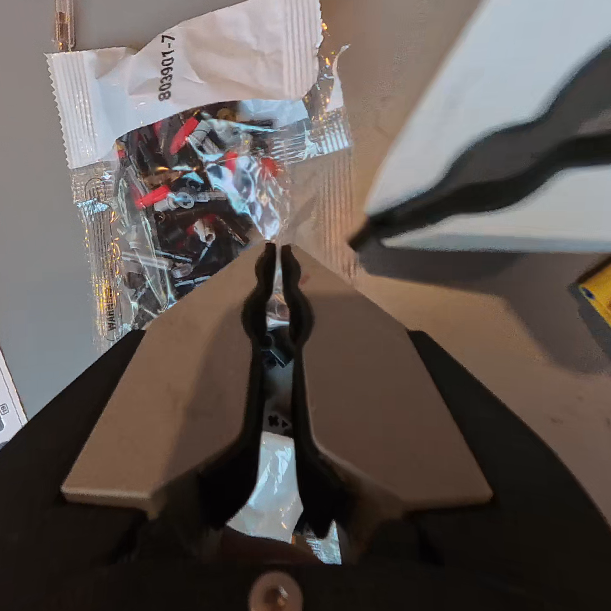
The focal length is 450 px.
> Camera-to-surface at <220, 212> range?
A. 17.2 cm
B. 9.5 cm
A. 17.2 cm
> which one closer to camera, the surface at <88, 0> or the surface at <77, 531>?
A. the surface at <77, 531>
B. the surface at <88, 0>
A. the surface at <77, 531>
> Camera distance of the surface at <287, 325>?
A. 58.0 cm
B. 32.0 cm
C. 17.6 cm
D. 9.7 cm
C. 17.6 cm
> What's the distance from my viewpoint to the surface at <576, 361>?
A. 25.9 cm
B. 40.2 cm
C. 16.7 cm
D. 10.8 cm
C. 16.7 cm
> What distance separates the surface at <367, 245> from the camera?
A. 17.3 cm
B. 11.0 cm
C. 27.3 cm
A. 17.3 cm
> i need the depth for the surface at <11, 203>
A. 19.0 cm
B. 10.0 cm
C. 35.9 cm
A. 19.0 cm
